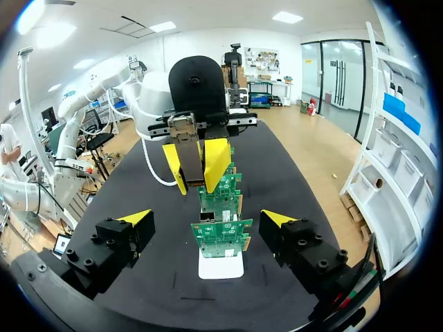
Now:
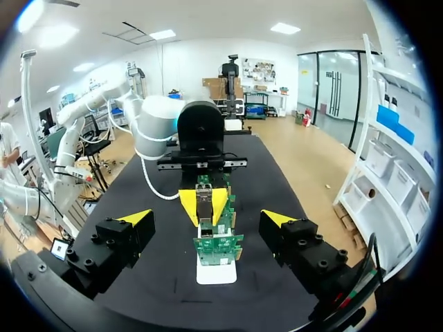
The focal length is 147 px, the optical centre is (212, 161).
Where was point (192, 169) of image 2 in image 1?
moved
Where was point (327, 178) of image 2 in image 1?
[334, 168]
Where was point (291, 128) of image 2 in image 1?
[296, 118]
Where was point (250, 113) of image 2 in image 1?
[255, 102]
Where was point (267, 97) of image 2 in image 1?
[271, 87]
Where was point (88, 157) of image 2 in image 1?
[91, 151]
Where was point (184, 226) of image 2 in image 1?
[186, 214]
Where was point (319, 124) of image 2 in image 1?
[324, 113]
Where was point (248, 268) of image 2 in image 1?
[257, 260]
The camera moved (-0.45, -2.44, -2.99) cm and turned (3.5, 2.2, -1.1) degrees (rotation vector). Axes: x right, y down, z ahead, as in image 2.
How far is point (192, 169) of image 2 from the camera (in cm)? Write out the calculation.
Same point in image 1: it moved, so can't triangulate
Depth: about 21.7 cm
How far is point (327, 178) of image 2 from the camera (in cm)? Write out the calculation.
Same point in image 1: (334, 168)
Lens distortion: too large to triangulate
Depth: about 148.7 cm
